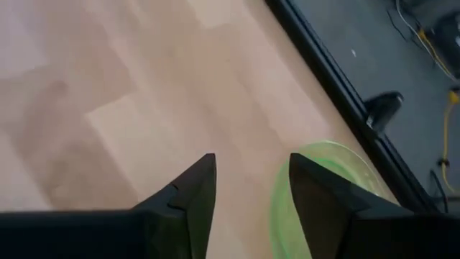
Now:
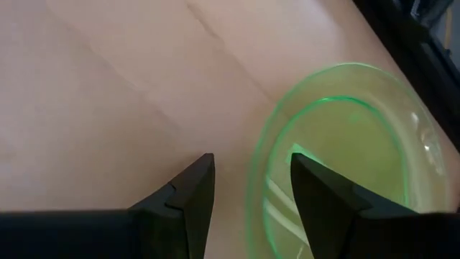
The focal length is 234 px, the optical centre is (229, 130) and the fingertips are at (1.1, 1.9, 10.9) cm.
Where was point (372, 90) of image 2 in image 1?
[345, 160]
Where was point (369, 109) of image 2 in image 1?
[343, 171]
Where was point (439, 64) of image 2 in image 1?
[386, 152]
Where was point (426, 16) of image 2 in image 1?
[376, 126]
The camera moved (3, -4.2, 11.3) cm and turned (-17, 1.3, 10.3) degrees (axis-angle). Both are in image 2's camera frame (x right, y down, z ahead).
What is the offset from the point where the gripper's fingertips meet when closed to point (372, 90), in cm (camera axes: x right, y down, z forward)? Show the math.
In image 1: (345, 160)
Lens distortion: small
Without the rotation = (345, 160) rotated by (17, -1.3, -10.3) degrees = (338, 69)
Disparity in x = 338 − 372 = -34 px
Pixels from centre = 338 − 229 = 109 px
Depth = (focal length × move right − pixels from centre × move ahead) ÷ disparity = (234 × 3 − 109 × 11.3) ÷ (-34) = (702 − 1231.7) ÷ (-34) = -529.7 ÷ (-34) = 15.6 cm
Right of the camera = (x − centre x) × depth ÷ focal length = (372 − 229) × 15.6 ÷ 234 = 9.5 cm
Down from the camera = (y − centre y) × depth ÷ focal length = (90 − 130) × 15.6 ÷ 234 = -2.7 cm
Offset = (right, down, depth) − fingertips = (9.5, -2.7, 15.6) − (1.1, 1.9, 10.9) = (8.4, -4.6, 4.7) cm
Between the fingers? no
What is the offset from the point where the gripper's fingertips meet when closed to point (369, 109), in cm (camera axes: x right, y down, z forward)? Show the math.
In image 1: (343, 171)
Lens distortion: small
Without the rotation = (343, 171) rotated by (17, -1.3, -10.3) degrees = (336, 81)
Disparity in x = 336 − 369 = -33 px
Pixels from centre = 336 − 229 = 107 px
Depth = (focal length × move right − pixels from centre × move ahead) ÷ disparity = (234 × 3 − 107 × 11.3) ÷ (-33) = (702 − 1209.1) ÷ (-33) = -507.1 ÷ (-33) = 15.4 cm
Right of the camera = (x − centre x) × depth ÷ focal length = (369 − 229) × 15.4 ÷ 234 = 9.2 cm
Down from the camera = (y − centre y) × depth ÷ focal length = (109 − 130) × 15.4 ÷ 234 = -1.4 cm
Offset = (right, down, depth) − fingertips = (9.2, -1.4, 15.4) − (1.1, 1.9, 10.9) = (8.1, -3.3, 4.5) cm
Between the fingers? no
